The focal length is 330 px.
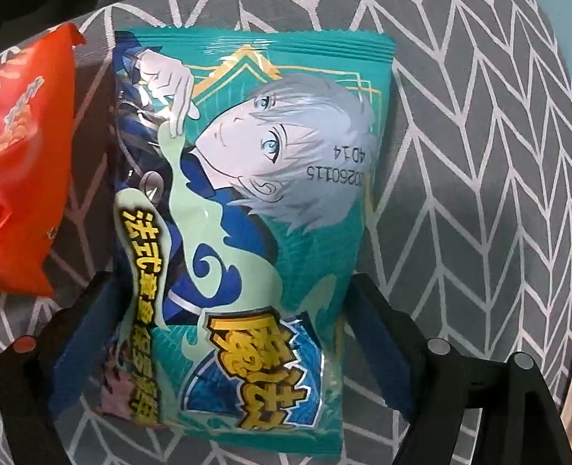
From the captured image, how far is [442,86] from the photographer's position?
0.120 metres

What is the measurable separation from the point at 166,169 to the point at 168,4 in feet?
0.229

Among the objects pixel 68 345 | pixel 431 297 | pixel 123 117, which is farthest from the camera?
pixel 431 297

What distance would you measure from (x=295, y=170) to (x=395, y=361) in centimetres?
5.9

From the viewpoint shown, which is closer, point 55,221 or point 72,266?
point 55,221

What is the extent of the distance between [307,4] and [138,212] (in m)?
0.100

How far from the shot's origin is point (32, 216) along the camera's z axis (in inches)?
2.62

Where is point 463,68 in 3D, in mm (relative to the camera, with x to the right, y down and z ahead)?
(83, -69, 120)

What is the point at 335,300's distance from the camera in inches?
4.04

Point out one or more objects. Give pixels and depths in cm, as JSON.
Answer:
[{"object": "teal snack bag", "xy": [247, 220], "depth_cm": 9.0}]

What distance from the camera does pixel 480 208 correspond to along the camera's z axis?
128 millimetres

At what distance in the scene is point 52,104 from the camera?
68 millimetres

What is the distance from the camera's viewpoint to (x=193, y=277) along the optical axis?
9.0cm

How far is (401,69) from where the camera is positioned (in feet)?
0.380

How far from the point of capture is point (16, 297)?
10.3cm

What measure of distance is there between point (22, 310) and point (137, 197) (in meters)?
0.081

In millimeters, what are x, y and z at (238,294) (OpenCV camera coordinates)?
(-13, 18, 91)

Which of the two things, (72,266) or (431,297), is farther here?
(431,297)
